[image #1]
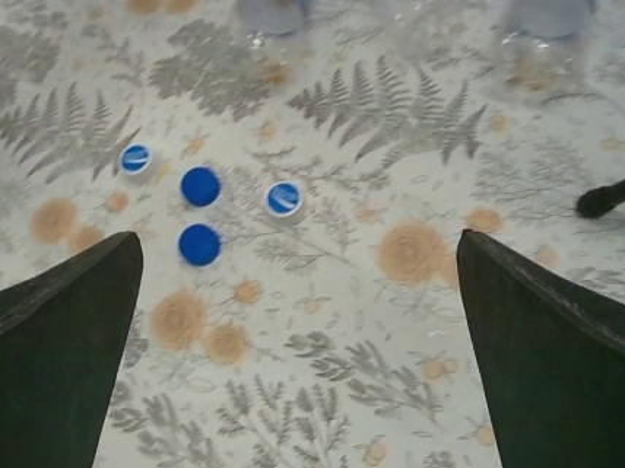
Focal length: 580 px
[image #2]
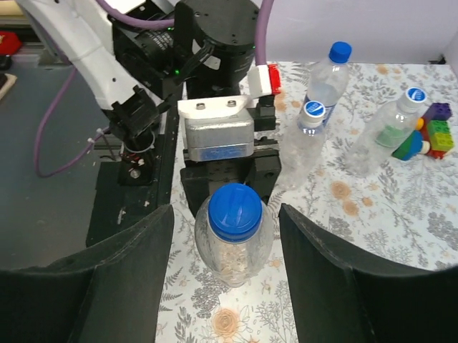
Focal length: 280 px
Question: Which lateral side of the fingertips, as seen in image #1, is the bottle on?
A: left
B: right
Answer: B: right

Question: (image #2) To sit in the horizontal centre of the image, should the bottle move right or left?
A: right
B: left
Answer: B: left

